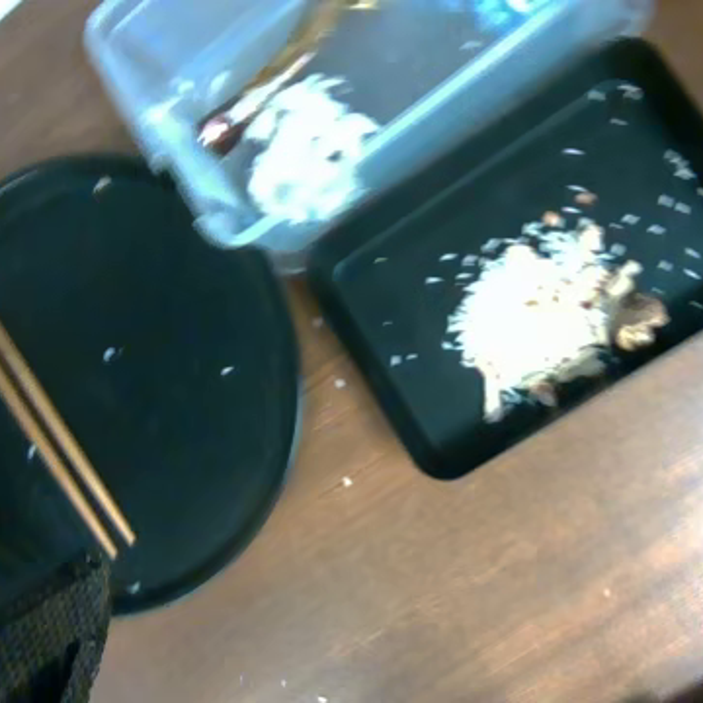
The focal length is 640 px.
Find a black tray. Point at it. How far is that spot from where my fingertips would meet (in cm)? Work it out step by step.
Where the fingertips would meet: pixel (405, 583), depth ≈ 9.5 cm
Black tray: pixel (614, 110), depth ≈ 43.3 cm
Forward = object depth - fingertip depth = 43.3 - 9.5 = 33.8 cm
Right of the fingertips ≈ 14.3 cm
Down from the fingertips ≈ -20.0 cm
Distance = √(forward² + right² + down²) = √(33.8² + 14.3² + (-20.0)²) = 41.8 cm
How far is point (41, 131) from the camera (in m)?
0.53
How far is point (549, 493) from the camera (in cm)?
43.8
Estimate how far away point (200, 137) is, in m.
0.45
